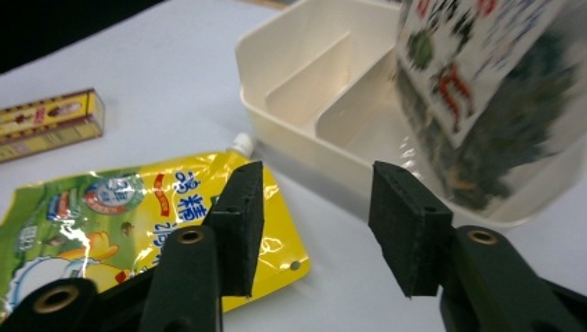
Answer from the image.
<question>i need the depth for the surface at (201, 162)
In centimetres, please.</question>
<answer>Looks like 26.3 cm.</answer>
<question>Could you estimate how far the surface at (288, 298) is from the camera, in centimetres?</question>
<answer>Its depth is about 19.7 cm.</answer>
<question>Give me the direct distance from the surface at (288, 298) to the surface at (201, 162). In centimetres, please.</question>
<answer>Roughly 13.5 cm in a straight line.</answer>
